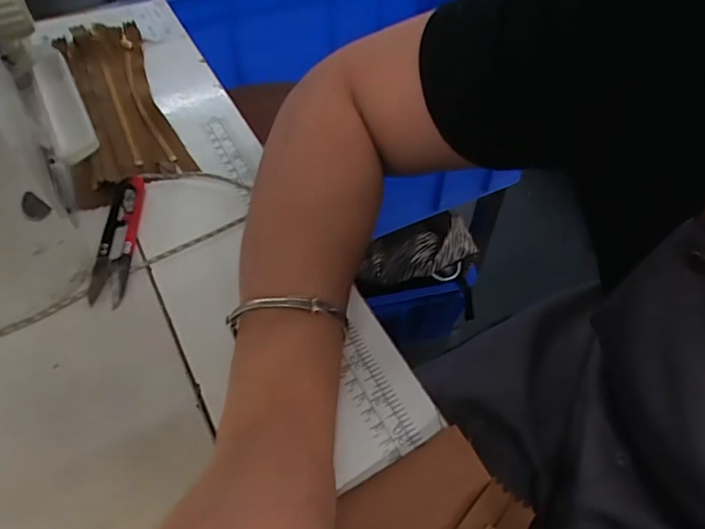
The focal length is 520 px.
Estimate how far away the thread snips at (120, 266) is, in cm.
34.3
